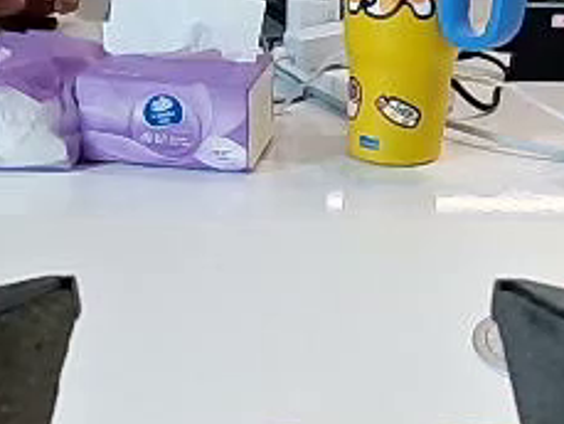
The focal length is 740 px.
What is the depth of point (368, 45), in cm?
48.9
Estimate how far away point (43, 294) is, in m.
0.088
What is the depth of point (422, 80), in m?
0.492
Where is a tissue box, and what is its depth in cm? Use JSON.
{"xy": [153, 109], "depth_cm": 48.8}
